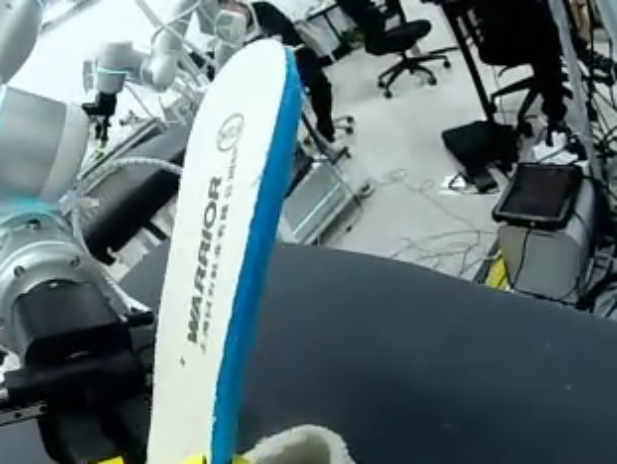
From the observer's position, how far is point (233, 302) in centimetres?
8.9

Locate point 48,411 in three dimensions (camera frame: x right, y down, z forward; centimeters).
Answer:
(-13.0, 8.9, 16.8)

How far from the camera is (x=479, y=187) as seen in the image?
5.768 ft

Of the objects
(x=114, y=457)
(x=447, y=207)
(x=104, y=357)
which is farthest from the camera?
(x=447, y=207)

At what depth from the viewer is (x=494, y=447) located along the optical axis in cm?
16.5

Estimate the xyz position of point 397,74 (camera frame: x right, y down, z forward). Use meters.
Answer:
(0.812, -1.373, 3.418)

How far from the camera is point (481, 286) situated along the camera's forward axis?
0.833 feet

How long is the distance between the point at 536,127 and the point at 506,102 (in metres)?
0.37

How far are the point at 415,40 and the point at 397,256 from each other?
7.369ft

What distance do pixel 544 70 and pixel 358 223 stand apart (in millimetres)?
1208

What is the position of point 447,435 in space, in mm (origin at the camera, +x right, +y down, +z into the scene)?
(73, 95, 182)

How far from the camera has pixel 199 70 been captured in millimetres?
1828

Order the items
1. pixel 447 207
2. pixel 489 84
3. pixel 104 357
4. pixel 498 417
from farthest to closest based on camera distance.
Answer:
pixel 489 84, pixel 447 207, pixel 104 357, pixel 498 417

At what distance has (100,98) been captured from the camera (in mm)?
1240

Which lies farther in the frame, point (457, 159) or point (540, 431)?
point (457, 159)

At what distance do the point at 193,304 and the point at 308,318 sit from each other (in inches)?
8.28

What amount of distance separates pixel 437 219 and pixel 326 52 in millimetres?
4078

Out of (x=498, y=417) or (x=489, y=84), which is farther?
(x=489, y=84)

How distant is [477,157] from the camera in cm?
183.5

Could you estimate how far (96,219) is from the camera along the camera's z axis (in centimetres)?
110.8

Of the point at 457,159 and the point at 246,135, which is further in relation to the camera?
the point at 457,159

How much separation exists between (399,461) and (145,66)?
1.37 m

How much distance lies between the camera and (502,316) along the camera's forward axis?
0.23 metres
